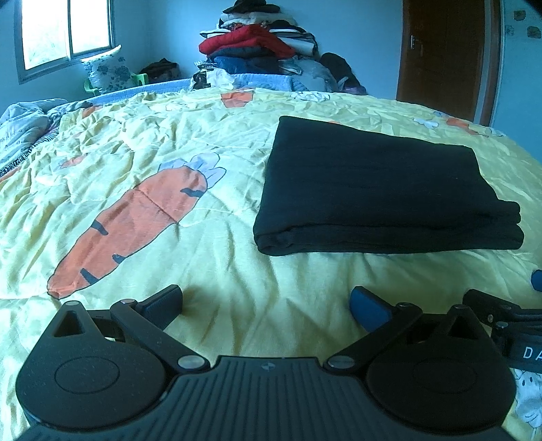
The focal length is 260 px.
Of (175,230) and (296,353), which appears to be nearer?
(296,353)

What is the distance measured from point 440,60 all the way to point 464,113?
0.588 meters

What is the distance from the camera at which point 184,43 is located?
2160 millimetres

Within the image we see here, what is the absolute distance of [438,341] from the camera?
0.061 m

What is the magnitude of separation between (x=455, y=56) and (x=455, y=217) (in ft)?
8.778

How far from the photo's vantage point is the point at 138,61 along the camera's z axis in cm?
211.7

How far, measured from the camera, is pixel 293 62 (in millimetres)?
1783

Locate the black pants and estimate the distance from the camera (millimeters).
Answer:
(377,186), 202 millimeters

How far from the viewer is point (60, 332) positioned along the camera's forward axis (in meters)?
0.063

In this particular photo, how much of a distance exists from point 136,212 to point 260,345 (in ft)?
0.574

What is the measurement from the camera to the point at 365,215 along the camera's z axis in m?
0.170

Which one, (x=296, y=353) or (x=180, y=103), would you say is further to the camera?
(x=180, y=103)

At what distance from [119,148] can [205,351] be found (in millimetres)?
372

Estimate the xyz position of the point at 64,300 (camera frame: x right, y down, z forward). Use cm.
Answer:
(-15.7, 5.9, 13.9)

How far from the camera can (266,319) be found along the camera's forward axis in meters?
0.138

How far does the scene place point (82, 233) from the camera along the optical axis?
0.195 m

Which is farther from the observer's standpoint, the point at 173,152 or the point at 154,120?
the point at 154,120

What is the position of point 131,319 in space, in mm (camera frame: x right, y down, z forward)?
(-51, 36, 78)

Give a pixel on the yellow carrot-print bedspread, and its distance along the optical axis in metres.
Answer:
[168,142], 0.352 metres
